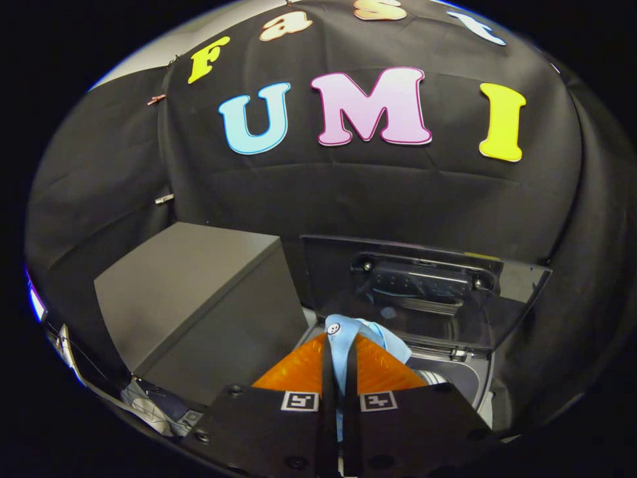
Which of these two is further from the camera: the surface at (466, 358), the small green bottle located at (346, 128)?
Not found.
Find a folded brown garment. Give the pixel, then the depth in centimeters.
Folded brown garment not found.
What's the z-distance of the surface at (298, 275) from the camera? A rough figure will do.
102 centimeters.
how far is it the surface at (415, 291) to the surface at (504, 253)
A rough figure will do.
66 centimeters.
